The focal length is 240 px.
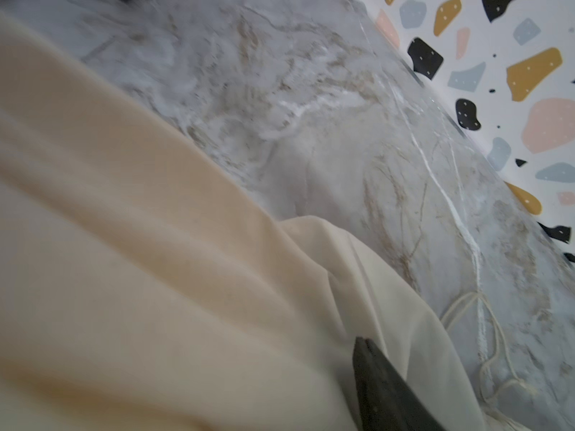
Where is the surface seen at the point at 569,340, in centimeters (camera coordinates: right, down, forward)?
(30.6, 12.7, 24.8)

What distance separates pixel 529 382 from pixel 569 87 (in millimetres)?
289

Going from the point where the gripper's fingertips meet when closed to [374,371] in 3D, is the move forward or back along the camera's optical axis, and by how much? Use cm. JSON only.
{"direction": "back", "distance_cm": 2.2}

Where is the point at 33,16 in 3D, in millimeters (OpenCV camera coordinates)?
(-208, -153, 209)

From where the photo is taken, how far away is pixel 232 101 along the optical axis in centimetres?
23.2

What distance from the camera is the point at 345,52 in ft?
0.979

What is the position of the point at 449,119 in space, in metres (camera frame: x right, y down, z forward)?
(0.221, -0.122, 0.317)

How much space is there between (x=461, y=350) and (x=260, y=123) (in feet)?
0.885

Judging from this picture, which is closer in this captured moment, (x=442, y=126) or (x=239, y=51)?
(x=239, y=51)

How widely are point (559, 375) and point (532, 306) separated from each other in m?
0.062

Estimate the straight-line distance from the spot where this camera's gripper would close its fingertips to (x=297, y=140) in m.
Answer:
0.185

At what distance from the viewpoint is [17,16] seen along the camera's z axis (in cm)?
20.5

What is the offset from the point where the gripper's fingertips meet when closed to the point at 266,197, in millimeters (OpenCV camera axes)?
(-23, -65, 115)

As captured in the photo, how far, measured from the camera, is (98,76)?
19.8 cm

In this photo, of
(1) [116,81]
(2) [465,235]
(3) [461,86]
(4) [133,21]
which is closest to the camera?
(1) [116,81]

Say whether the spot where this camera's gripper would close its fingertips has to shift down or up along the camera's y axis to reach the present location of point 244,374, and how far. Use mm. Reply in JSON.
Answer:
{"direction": "down", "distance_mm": 31}

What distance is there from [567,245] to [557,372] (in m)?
0.170

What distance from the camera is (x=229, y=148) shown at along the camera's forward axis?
0.216m

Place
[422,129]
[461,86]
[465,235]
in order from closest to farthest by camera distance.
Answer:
[465,235]
[422,129]
[461,86]

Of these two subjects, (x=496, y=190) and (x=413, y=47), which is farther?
(x=413, y=47)

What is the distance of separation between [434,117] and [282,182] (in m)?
0.232

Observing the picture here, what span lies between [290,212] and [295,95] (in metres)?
0.123

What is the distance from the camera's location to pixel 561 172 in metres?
0.279

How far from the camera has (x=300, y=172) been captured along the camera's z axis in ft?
0.744

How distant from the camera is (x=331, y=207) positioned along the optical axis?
22.3cm

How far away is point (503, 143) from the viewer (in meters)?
0.311

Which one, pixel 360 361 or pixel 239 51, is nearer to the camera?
pixel 360 361
